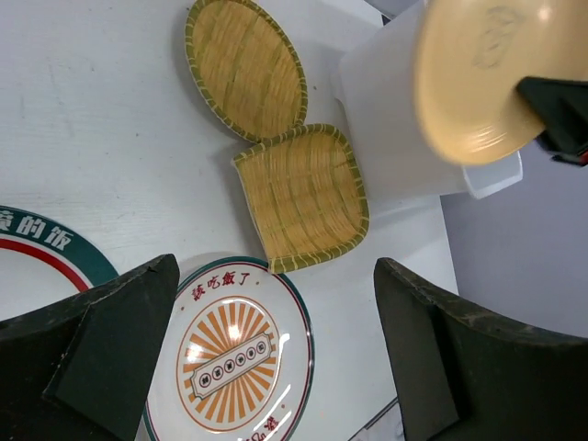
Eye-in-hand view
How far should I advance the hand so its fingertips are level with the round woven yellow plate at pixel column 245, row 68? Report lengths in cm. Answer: 32.4 centimetres.
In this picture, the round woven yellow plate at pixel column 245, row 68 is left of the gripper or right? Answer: Left.
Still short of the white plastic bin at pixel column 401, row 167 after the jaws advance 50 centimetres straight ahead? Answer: No.
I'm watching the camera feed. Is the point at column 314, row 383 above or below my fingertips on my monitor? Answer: Below.
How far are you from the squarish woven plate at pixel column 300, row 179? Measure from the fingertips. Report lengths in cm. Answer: 32.0 centimetres.
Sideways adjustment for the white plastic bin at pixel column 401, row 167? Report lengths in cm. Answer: 15.7 centimetres right.
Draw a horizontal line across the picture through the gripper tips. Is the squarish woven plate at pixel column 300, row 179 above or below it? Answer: Above.
